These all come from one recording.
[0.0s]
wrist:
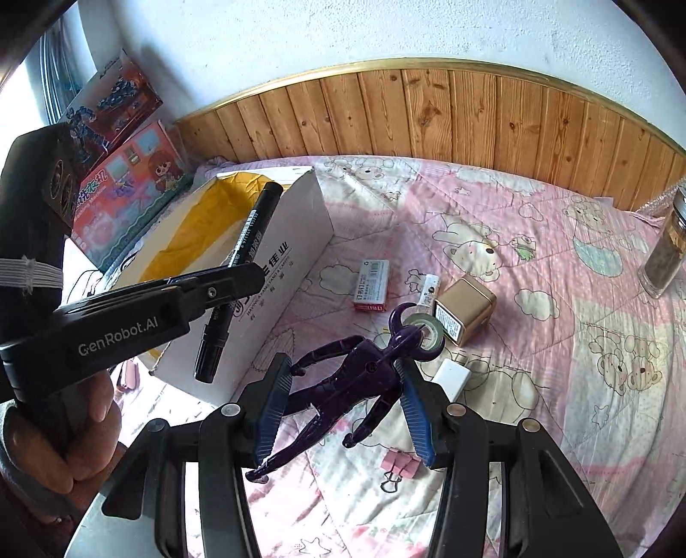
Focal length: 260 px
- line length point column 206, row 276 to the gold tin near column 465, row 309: 221 mm
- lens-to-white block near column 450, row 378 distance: 222 mm
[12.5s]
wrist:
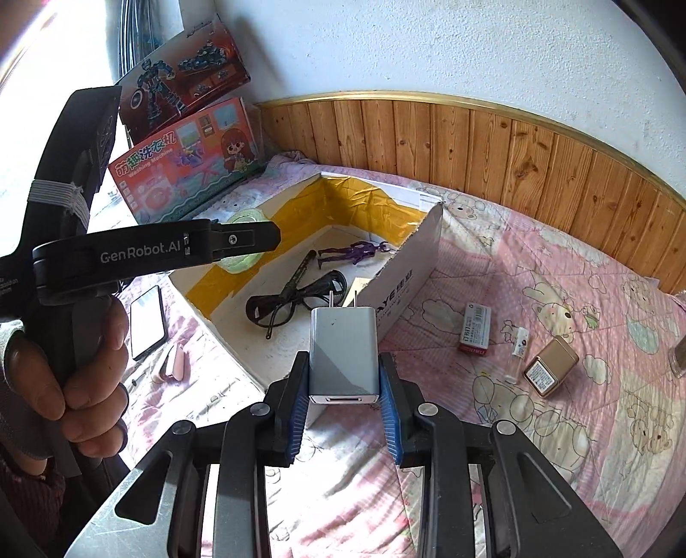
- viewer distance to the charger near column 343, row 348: 112 mm
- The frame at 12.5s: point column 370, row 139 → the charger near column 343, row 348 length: 646 mm
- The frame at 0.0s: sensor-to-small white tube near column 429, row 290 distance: 298 mm
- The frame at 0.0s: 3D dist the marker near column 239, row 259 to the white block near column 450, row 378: 204 mm
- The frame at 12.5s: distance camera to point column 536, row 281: 339 mm
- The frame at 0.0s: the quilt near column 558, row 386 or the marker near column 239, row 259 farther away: The quilt
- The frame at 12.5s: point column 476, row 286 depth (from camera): 359 mm
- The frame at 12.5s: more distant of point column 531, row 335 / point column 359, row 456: Point column 531, row 335
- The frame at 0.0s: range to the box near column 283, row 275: 314 mm
